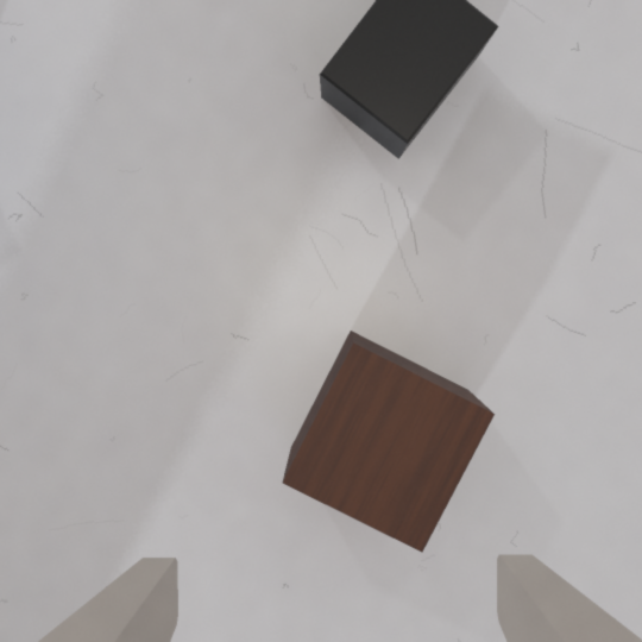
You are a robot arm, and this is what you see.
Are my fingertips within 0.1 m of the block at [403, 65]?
No
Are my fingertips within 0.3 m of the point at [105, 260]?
Yes
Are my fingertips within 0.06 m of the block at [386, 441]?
No
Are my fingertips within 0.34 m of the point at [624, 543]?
Yes
